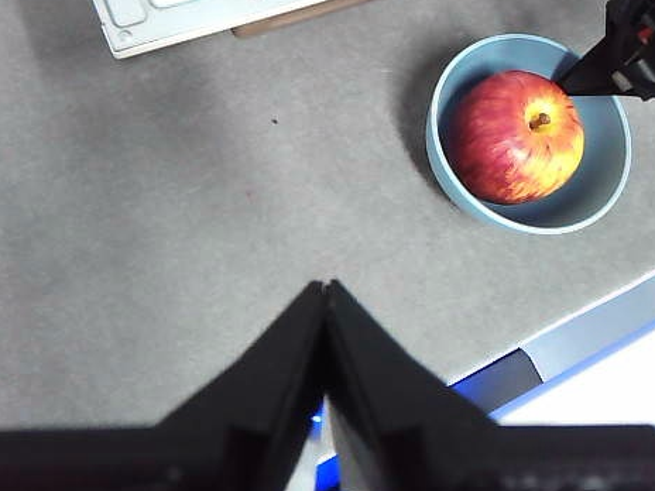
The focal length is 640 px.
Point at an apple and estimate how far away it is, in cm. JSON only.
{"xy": [515, 143], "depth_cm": 34.7}
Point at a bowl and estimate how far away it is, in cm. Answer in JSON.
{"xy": [593, 188], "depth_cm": 37.2}
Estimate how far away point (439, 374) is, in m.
0.366
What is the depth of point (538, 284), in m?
0.394
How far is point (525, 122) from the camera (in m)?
0.352
